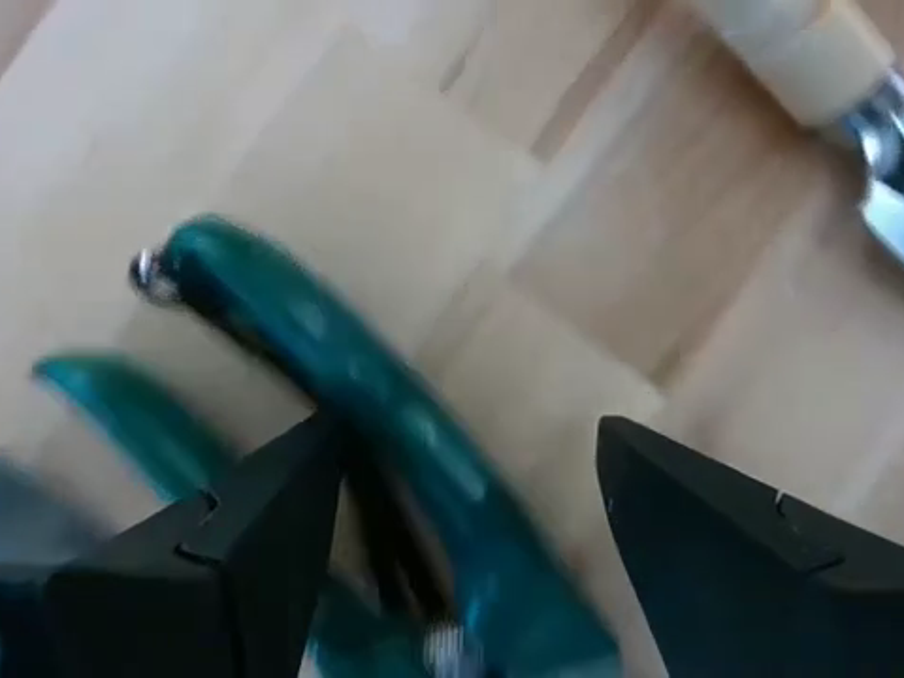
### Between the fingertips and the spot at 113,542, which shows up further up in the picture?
The fingertips are further up in the picture.

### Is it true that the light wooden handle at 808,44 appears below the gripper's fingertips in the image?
No.

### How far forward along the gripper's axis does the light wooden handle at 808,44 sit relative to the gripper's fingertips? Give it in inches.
That'd be 0.4 inches.

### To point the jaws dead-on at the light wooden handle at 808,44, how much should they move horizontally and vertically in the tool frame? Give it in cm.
It's 5.2 centimeters right and 6.7 centimeters up.

